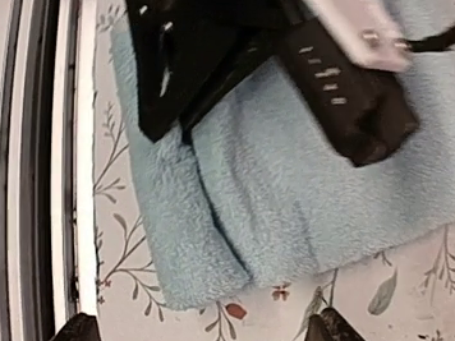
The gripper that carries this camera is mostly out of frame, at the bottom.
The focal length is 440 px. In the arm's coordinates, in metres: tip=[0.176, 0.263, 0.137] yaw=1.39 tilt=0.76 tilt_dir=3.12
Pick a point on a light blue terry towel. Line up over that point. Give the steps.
Light blue terry towel: at (256, 204)
Going straight down, the gripper lands at: (237, 286)
Error right in the picture ≈ 0.010 m
Error up in the picture ≈ 0.039 m
Picture right, in the arm's axes = (cos(yaw), sin(yaw)) = (cos(1.39), sin(1.39)) = (0.180, 0.984)
Picture up, in the arm's axes = (-sin(yaw), cos(yaw)) = (-0.984, 0.180)
Move = error right × picture right + error up × picture up = 0.010 × (0.180, 0.984) + 0.039 × (-0.984, 0.180) = (-0.037, 0.017) m
Target = tip + move = (0.176, 0.263) + (-0.037, 0.017) = (0.139, 0.280) m
Length of the move = √((-0.037)² + 0.017²) = 0.041 m
Lined up already (within 0.02 m)? 0.041 ≥ 0.02, so no
